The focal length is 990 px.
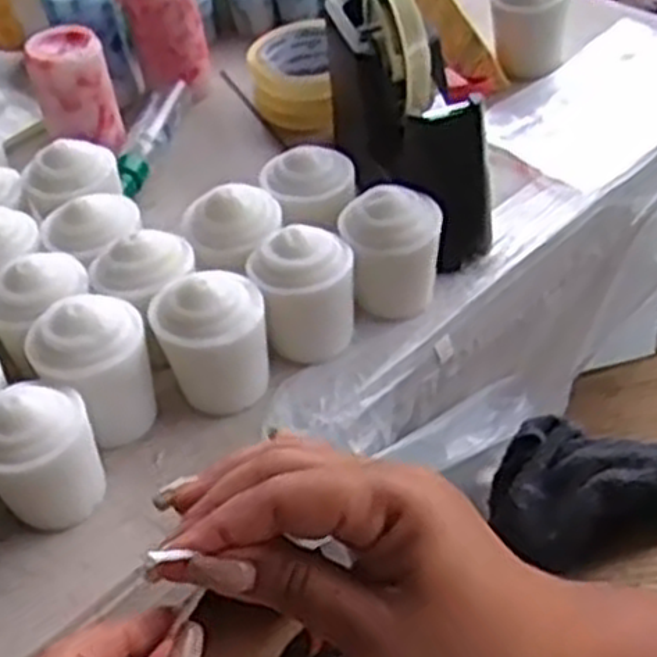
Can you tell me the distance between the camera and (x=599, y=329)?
2.364 ft

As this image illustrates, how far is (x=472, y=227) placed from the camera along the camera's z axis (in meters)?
0.604

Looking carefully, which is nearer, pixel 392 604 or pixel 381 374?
pixel 392 604

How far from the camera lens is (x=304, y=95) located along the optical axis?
742mm

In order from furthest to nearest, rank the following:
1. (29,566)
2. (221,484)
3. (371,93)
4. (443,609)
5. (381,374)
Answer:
1. (371,93)
2. (381,374)
3. (29,566)
4. (221,484)
5. (443,609)

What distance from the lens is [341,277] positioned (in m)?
0.544

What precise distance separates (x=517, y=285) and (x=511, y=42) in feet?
0.724

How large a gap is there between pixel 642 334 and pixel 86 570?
0.454 metres

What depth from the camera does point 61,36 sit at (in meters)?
0.703

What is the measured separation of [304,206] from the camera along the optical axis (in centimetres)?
59.4

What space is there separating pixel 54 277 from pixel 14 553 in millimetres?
152

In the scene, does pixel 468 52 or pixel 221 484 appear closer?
pixel 221 484

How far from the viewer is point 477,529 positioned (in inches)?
11.57

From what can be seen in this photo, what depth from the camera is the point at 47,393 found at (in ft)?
1.572

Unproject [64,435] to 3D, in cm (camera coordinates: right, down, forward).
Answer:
(-12.5, 5.1, 47.3)

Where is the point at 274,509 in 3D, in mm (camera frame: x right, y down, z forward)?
(-16, 53, 289)

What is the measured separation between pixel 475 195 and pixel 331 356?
13.3 cm

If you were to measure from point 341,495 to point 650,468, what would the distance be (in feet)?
1.213

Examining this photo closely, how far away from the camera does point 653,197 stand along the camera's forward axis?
2.281 feet

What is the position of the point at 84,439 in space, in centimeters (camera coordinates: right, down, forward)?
(-12.0, 5.5, 49.1)

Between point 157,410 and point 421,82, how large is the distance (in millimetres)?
246

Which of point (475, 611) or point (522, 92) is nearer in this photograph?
point (475, 611)

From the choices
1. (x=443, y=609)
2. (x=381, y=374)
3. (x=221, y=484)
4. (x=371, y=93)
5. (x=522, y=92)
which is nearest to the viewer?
(x=443, y=609)
